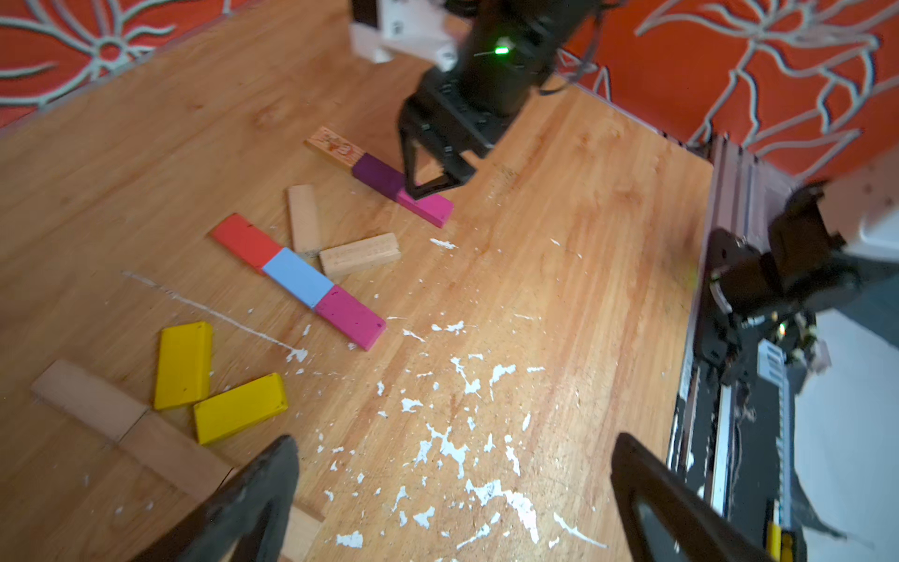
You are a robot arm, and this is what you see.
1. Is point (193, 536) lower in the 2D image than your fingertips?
Yes
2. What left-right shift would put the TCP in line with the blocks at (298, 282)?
Left 14.4 cm
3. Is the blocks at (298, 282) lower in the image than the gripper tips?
No
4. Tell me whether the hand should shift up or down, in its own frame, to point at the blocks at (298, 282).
Down
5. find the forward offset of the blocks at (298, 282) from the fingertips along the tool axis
19.3 cm
